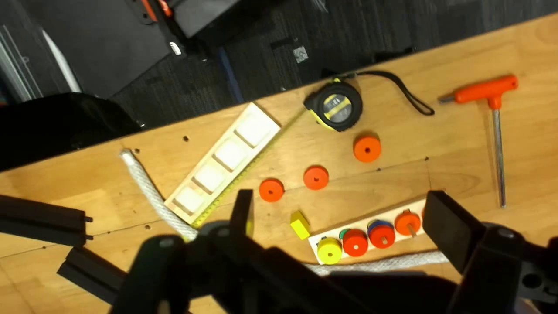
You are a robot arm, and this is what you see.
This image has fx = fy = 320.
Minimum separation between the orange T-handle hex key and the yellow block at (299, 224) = 24.6 centimetres
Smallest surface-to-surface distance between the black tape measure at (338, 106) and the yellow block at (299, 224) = 14.9 centimetres
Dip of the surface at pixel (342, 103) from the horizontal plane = 4 deg
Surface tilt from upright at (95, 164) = 90 deg
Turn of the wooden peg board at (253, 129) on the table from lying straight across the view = 48 deg
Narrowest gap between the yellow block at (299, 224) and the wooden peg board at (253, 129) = 10.4 centimetres
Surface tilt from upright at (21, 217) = 71 deg
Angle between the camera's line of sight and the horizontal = 70 deg
